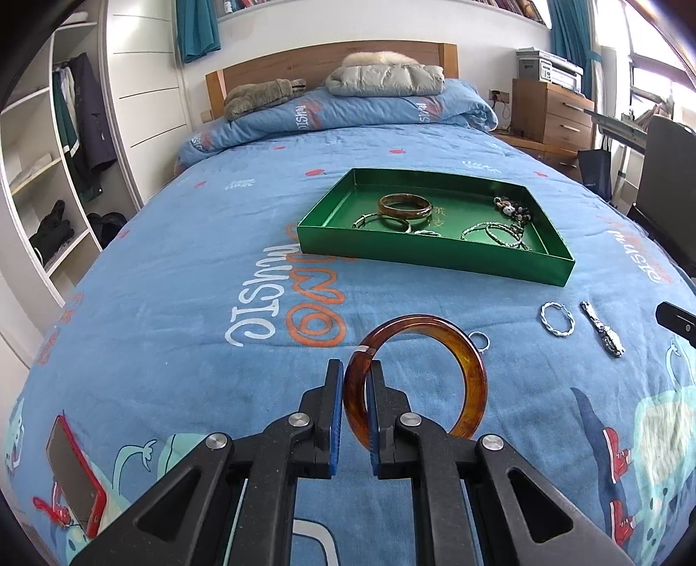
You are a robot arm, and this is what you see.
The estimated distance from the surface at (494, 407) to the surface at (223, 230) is 0.413 m.
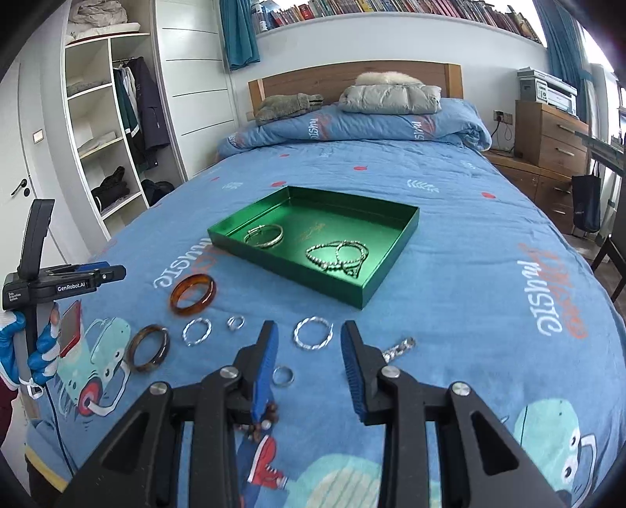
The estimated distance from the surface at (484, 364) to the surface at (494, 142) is 1.801 m.
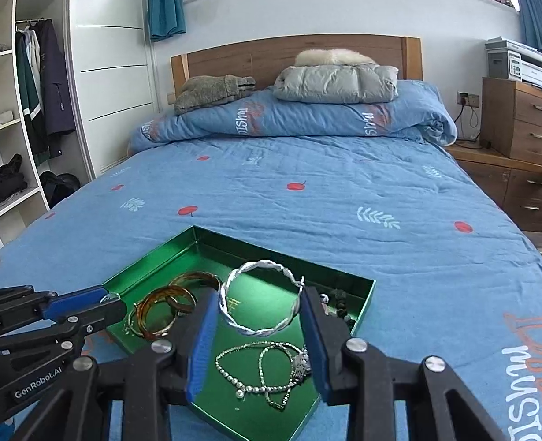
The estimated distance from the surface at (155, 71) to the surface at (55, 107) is 0.864 m.
